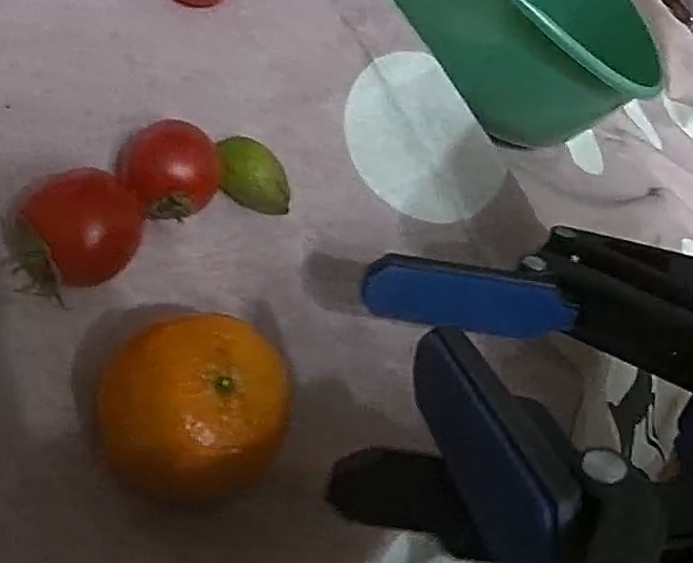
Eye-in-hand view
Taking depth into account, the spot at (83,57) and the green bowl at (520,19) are 17 cm apart.
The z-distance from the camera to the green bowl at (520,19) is 23 cm.
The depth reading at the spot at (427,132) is 24 cm.
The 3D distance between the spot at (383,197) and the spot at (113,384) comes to 13 cm.
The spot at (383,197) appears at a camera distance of 23 cm.
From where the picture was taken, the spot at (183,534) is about 14 cm away.
